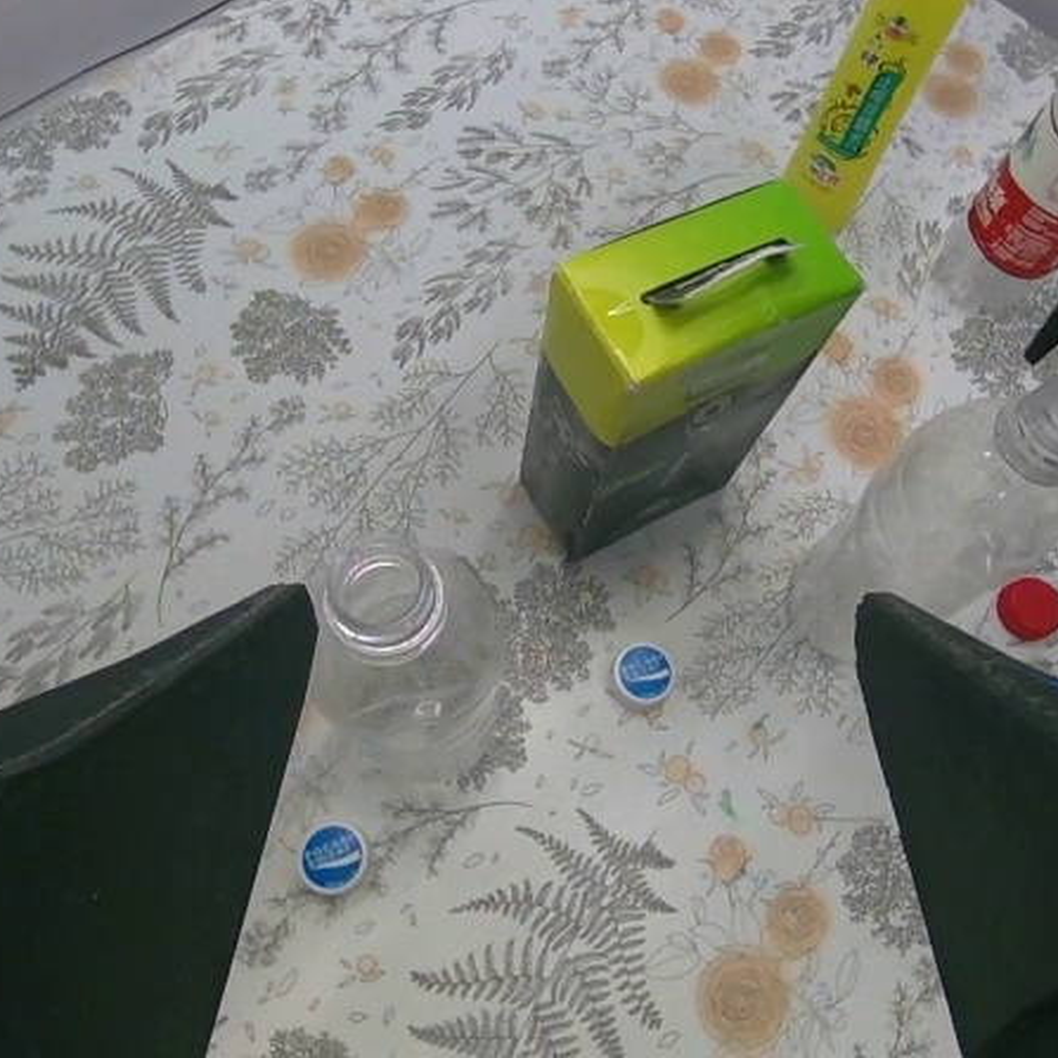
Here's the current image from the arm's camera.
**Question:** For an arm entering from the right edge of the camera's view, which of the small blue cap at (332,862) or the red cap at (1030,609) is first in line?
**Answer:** The red cap.

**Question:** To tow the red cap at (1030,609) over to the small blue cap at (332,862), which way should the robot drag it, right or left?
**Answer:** Left.

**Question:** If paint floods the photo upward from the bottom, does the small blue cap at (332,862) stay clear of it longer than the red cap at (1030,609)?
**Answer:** No.

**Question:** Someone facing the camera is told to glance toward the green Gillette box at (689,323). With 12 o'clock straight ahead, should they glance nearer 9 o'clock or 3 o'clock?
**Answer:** 9 o'clock.

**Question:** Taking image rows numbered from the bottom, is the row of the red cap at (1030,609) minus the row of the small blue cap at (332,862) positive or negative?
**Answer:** Positive.

